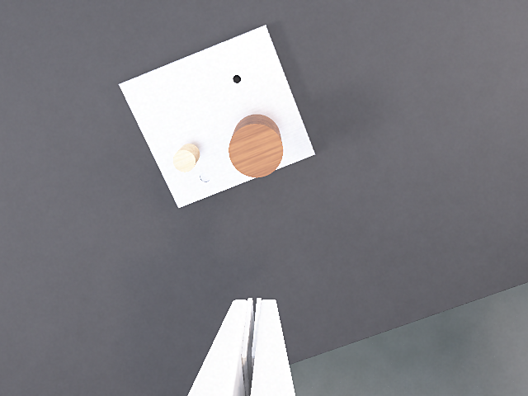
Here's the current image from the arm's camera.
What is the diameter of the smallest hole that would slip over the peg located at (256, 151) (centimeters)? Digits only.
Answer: 5
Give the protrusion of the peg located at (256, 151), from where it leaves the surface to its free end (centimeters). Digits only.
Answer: 7
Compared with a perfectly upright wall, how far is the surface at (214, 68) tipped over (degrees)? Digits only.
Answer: 90
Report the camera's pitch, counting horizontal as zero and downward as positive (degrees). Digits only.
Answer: 74
